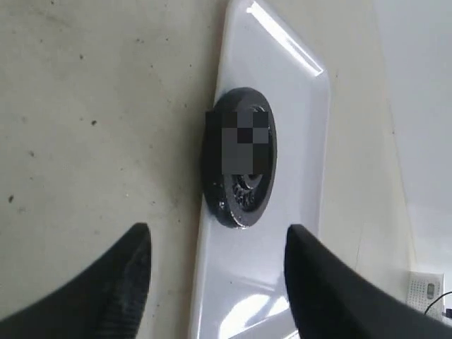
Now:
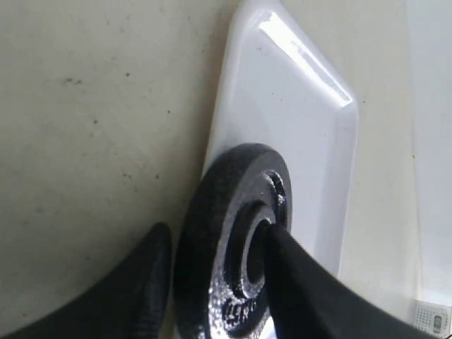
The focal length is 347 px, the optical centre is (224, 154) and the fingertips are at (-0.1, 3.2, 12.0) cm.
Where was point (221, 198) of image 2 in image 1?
[225, 119]
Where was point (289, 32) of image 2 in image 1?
[268, 16]
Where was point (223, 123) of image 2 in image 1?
[224, 74]
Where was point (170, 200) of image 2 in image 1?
[194, 122]
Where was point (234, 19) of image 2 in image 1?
[229, 5]
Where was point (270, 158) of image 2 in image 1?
[256, 96]
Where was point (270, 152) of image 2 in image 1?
[255, 93]
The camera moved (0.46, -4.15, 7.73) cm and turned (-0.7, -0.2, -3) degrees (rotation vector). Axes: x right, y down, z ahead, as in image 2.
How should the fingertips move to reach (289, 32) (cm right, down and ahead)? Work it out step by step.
In image 1: (268, 16)
Lens distortion: small
With the camera's turn undone = (268, 16) rotated by (0.7, 0.2, 3) degrees = (277, 14)
Shift in y = 14 - 32 = -18 px
Pixels from centre = 14 - 154 = -140 px
Depth = (focal length × move down - pixels from centre × move ahead) / shift = (347 × (-4.15) - (-140) × 7.73) / (-18) = (-1440.05 - (-1082.2)) / (-18) = -357.85 / (-18) = 19.9 cm
Right of the camera = (x - centre x) × depth / focal length = (289 - 224) × 19.9 / 347 = 3.7 cm
Down from the camera = (y - centre y) × depth / focal length = (32 - 154) × 19.9 / 347 = -7.0 cm
From the fingertips = (right, down, depth) - fingertips = (3.7, -7.0, 19.9) - (-0.1, 3.2, 12.0) = (3.8, -10.2, 7.9) cm
If I closed now, would that point be between the fingertips? no
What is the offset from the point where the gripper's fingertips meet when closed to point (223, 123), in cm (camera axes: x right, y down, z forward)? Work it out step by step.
In image 1: (224, 74)
Lens distortion: small
With the camera's turn undone = (224, 74) rotated by (0.7, 0.2, 3) degrees = (230, 70)
Shift in y = 70 - 123 = -53 px
Pixels from centre = 70 - 154 = -84 px
Depth = (focal length × move down - pixels from centre × move ahead) / shift = (347 × (-4.15) - (-84) × 7.73) / (-53) = (-1440.05 - (-649.32)) / (-53) = -790.73 / (-53) = 14.9 cm
Right of the camera = (x - centre x) × depth / focal length = (223 - 224) × 14.9 / 347 = 0.0 cm
Down from the camera = (y - centre y) × depth / focal length = (123 - 154) × 14.9 / 347 = -1.3 cm
From the fingertips = (right, down, depth) - fingertips = (0.0, -1.3, 14.9) - (-0.1, 3.2, 12.0) = (0.1, -4.5, 2.9) cm
If I closed now, would that point be between the fingertips? no
